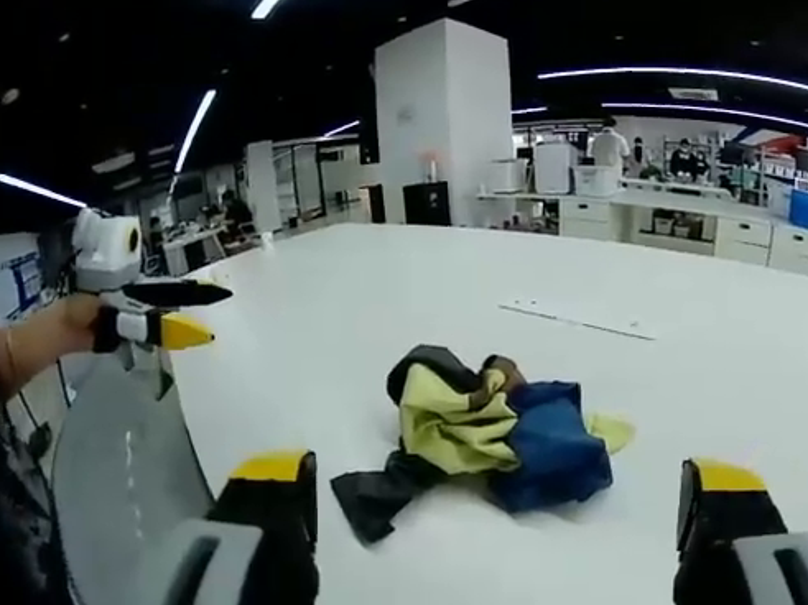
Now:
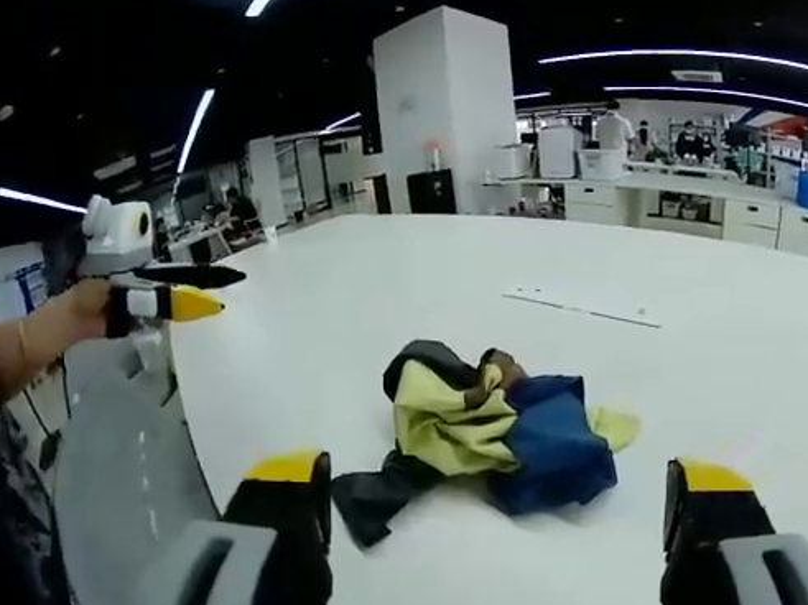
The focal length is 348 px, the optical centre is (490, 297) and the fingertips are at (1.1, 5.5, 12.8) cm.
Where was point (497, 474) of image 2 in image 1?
[498, 473]
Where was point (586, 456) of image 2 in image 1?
[583, 457]
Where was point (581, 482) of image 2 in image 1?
[577, 482]
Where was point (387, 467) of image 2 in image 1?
[391, 466]
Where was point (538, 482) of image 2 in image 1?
[537, 481]
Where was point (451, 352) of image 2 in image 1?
[454, 357]
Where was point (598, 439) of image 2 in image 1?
[596, 440]
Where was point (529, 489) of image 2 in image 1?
[529, 487]
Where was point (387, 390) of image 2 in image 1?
[391, 392]
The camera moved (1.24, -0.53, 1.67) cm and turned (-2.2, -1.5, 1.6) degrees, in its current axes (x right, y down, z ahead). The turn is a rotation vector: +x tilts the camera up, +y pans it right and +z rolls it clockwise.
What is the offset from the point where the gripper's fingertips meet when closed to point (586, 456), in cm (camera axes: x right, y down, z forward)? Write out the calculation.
In image 1: (583, 457)
Lens distortion: noticeable, but triangulation still works here
Corrected for the turn = (583, 457) rotated by (2.2, 1.5, -1.6) degrees = (595, 439)
Shift in y = 439 - 456 = -17 px
Pixels from centre = 439 - 297 = 142 px
Depth = (focal length × move down - pixels from centre × move ahead) / shift = (348 × (-0.53) - 142 × 1.67) / (-17) = (-184.44 - 237.14) / (-17) = -421.58 / (-17) = 24.8 cm
Right of the camera ≈ 7.6 cm
Down from the camera ≈ 12.6 cm
Offset = (right, down, depth) - fingertips = (7.6, 12.6, 24.8) - (1.1, 5.5, 12.8) = (6.5, 7.1, 12.0) cm
Would closing now pinch that exact spot? no
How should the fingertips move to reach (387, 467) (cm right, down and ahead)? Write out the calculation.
In image 1: (391, 466)
Lens distortion: noticeable, but triangulation still works here
Corrected for the turn = (391, 466) rotated by (2.2, 1.5, -1.6) degrees = (407, 451)
Shift in x = 407 - 387 = 20 px
Pixels from centre = 407 - 490 = -83 px
Depth = (focal length × move right - pixels from centre × move ahead) / shift = (348 × 1.24 - (-83) × 1.67) / 20 = (431.52 - (-138.61)) / 20 = 570.13 / 20 = 28.5 cm
Right of the camera ≈ -9.6 cm
Down from the camera ≈ 15.8 cm
Offset = (right, down, depth) - fingertips = (-9.6, 15.8, 28.5) - (1.1, 5.5, 12.8) = (-10.7, 10.3, 15.7) cm
Would closing now pinch that exact spot? no
